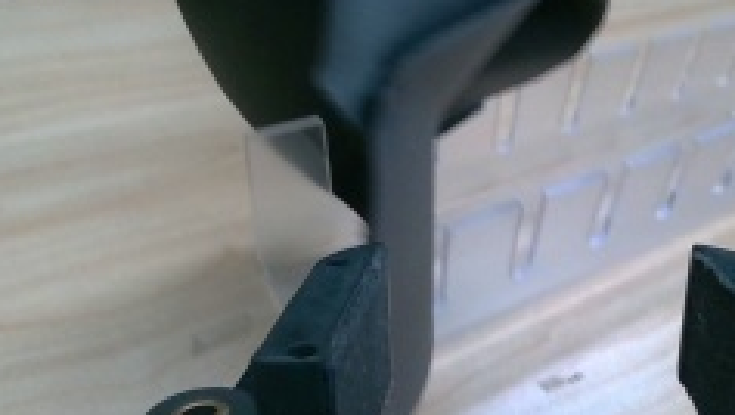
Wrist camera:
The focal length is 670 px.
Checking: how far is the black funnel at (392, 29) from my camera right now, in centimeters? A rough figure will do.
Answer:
13 cm
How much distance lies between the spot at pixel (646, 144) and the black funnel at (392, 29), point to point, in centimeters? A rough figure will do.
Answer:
27 cm
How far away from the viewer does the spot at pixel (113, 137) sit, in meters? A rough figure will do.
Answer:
0.33 m
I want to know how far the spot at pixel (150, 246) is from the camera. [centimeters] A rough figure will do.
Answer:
28 cm
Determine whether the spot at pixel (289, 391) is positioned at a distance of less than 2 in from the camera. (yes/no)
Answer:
no
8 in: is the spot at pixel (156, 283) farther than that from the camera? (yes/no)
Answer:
yes
